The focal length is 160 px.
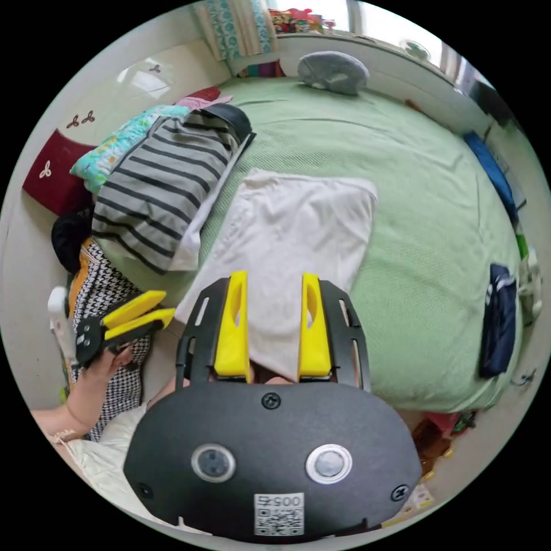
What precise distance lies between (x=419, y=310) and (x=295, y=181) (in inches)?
15.45

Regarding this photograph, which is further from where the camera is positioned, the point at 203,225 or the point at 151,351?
the point at 151,351

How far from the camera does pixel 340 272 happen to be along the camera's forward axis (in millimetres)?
279

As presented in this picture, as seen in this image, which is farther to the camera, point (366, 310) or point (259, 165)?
point (259, 165)

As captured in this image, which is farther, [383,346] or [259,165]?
[259,165]

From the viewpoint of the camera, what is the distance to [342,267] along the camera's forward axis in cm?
28.0

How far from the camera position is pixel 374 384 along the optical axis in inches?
9.23

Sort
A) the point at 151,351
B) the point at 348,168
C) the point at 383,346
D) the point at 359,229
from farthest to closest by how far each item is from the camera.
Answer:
the point at 151,351, the point at 348,168, the point at 359,229, the point at 383,346

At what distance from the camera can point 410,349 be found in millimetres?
225

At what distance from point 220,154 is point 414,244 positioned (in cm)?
46.5

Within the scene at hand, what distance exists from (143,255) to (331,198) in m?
0.41

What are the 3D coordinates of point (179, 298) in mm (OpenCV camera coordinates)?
(-239, 49, 345)

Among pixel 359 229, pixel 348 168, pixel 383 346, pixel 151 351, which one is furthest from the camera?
pixel 151 351

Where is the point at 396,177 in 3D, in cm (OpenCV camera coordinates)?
(32.5, -27.6, 31.3)

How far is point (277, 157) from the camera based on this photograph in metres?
0.37

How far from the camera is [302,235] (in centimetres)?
30.6

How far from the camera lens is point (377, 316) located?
254mm

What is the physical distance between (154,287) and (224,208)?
0.957 ft

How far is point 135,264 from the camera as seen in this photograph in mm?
388

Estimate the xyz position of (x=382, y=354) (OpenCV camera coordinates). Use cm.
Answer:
(19.2, 14.0, 23.6)

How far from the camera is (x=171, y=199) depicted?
248 millimetres

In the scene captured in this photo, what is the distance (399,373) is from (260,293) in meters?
0.32

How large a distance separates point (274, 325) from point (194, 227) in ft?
0.81
